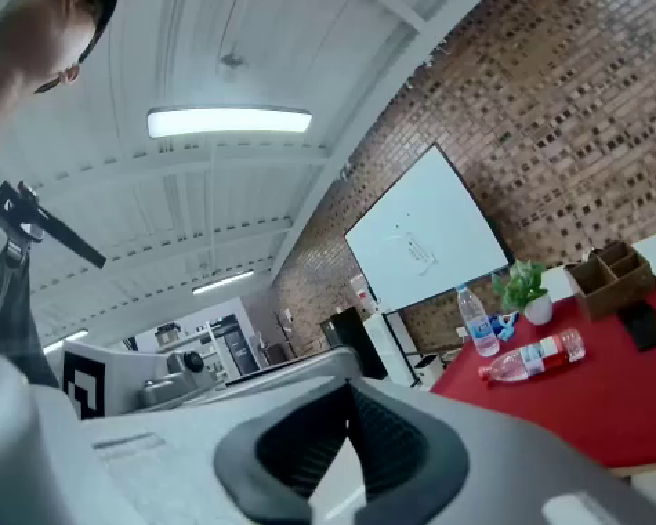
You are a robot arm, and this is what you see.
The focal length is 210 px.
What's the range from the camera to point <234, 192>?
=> 2.57 metres
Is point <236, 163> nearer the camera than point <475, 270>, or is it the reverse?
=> point <475, 270>
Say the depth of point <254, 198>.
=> 2.87 metres
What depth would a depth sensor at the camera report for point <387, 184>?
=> 1.99 metres
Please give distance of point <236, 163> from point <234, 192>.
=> 0.63 metres
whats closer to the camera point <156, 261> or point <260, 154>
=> point <260, 154>
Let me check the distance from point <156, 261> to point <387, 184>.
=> 3.28 metres
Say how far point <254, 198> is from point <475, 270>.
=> 2.79 metres
